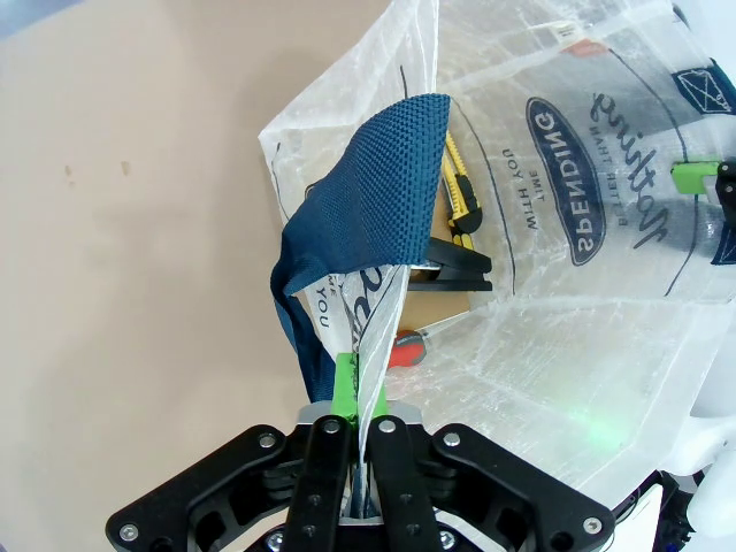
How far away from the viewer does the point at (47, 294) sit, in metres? roughly 0.297 metres
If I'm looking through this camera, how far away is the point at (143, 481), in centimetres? roughly 34.2 centimetres
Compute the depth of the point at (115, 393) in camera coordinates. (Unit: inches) roughly 12.9 inches
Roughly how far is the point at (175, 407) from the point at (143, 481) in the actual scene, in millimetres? roughly 96 millimetres
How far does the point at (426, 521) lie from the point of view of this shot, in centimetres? roughly 7.2 centimetres
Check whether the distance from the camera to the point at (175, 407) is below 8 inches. no
